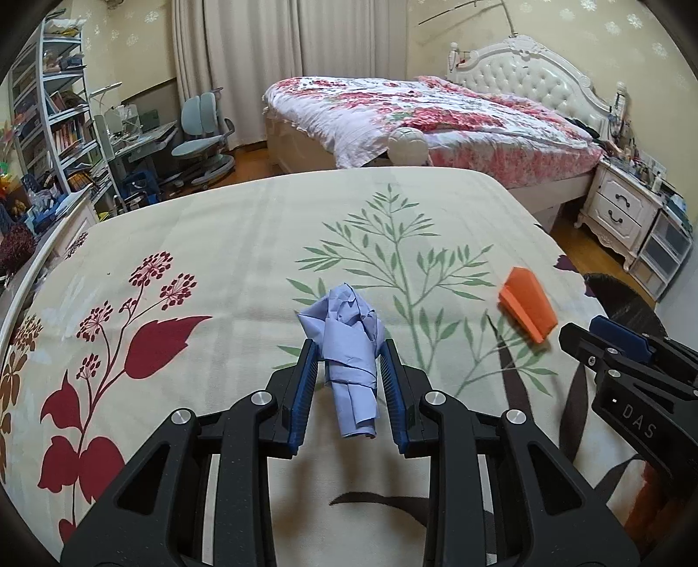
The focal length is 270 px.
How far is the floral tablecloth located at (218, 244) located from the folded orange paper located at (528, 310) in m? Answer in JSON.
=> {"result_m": 0.281}
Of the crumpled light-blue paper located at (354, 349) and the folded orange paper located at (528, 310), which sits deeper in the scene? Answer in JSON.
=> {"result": "folded orange paper"}
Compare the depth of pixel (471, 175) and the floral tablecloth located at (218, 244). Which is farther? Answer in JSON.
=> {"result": "pixel (471, 175)"}
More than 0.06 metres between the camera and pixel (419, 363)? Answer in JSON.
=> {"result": true}
